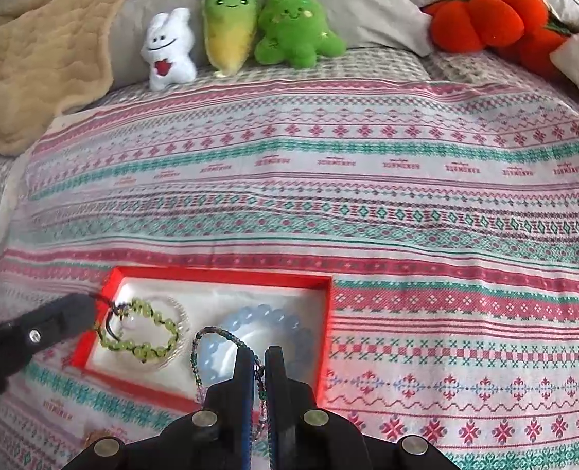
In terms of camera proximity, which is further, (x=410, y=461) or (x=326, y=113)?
(x=326, y=113)

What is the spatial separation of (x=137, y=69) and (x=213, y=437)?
77.7 cm

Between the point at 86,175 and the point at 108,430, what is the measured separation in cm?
38.2

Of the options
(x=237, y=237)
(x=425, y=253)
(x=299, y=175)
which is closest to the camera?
(x=425, y=253)

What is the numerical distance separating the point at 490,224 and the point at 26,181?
2.564ft

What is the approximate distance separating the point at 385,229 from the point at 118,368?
0.241m

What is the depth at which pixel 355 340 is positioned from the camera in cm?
21.6

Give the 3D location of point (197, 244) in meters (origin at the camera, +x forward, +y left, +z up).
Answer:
(0.286, 0.085, -0.008)

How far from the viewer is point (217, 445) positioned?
65 millimetres

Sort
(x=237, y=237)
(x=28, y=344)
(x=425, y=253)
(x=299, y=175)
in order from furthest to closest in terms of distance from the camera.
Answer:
(x=299, y=175) → (x=237, y=237) → (x=425, y=253) → (x=28, y=344)

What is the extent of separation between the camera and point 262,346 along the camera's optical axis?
189 mm

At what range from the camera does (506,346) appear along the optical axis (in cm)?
18.4

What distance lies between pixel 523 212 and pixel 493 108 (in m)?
0.144

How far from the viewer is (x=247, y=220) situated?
283 millimetres

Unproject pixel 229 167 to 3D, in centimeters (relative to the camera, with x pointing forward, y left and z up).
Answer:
(35.7, 6.8, 7.9)

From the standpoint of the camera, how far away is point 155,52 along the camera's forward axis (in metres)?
0.519

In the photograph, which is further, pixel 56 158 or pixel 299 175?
pixel 56 158

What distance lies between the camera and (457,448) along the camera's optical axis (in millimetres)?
147

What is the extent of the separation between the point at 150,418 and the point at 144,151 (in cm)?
35.1

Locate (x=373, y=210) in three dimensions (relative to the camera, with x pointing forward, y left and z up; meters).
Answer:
(0.291, -0.079, 0.024)

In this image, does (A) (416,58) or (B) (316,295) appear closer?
(B) (316,295)

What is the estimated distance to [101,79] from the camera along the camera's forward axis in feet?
1.944

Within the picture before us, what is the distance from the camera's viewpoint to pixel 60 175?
440 mm
